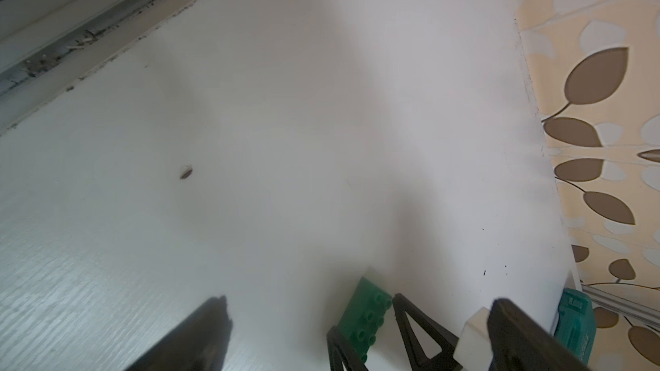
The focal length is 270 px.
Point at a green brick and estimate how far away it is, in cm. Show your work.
Position in the image: (361, 320)
Opposite edges: (345, 310), (379, 327)
Size in the image = √((379 − 345)² + (327 − 310)²) = 38 px
Actual size ≈ 3.6 cm
Distance from the camera = focal length × actual size / size in the image = 270 × 3.6 / 38 = 25.6 cm
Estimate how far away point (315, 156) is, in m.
0.221
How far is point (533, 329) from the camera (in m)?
0.077
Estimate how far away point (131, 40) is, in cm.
14.7
